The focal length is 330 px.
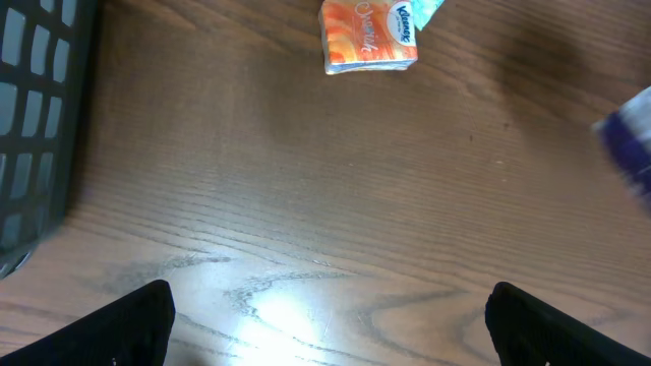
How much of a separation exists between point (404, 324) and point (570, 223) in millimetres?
201

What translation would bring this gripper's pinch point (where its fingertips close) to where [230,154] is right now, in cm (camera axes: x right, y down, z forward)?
(-8.0, -5.9, 18.0)

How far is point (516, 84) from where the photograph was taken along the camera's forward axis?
12.36 inches

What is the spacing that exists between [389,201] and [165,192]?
19.2cm

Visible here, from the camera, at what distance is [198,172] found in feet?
0.894

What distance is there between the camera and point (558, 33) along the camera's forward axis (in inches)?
12.49

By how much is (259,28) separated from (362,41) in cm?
8.8

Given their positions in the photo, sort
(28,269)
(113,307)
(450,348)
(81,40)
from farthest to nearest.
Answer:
(450,348) > (28,269) > (81,40) > (113,307)

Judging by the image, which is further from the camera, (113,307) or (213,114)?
(213,114)

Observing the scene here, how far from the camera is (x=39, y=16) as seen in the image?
17.6 centimetres

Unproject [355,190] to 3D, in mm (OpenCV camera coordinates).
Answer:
(25, 6, 296)

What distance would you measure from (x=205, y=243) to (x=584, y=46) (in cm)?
40.5

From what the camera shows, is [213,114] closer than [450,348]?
Yes

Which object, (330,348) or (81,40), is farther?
(330,348)

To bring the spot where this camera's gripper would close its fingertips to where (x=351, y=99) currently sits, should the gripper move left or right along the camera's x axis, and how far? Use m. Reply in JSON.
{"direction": "right", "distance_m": 0.022}

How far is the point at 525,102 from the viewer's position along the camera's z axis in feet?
1.041

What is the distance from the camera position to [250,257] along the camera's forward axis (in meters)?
0.285

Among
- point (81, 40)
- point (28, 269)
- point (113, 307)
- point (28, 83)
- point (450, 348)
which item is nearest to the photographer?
point (113, 307)

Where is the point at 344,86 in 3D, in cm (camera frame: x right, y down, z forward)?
(1.4, -8.4, 28.7)

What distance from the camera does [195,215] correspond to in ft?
0.901

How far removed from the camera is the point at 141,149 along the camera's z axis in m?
0.264

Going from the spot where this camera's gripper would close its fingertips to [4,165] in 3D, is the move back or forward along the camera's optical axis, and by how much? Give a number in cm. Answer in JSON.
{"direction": "forward", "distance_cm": 7.5}

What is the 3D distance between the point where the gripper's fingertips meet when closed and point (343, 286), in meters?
0.215

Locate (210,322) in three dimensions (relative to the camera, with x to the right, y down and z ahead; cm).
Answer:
(-10.2, 12.0, 28.4)

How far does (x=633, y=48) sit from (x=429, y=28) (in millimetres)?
221

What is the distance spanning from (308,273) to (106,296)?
16.7cm

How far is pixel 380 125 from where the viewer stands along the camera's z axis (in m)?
0.295
